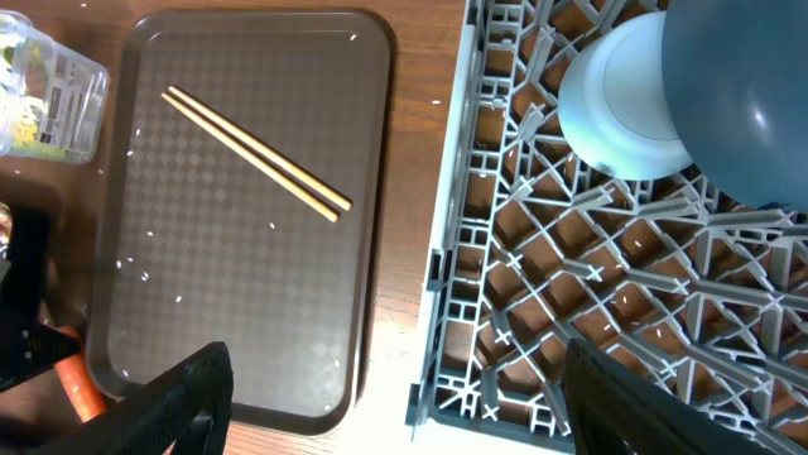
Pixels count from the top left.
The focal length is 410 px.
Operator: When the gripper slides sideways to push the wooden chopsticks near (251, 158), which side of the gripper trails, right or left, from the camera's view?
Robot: Right
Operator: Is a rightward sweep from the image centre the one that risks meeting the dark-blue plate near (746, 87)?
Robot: Yes
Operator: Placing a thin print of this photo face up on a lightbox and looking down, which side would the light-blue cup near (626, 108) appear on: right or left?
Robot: Right
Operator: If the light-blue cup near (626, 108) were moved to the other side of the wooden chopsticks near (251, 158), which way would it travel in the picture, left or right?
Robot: Left
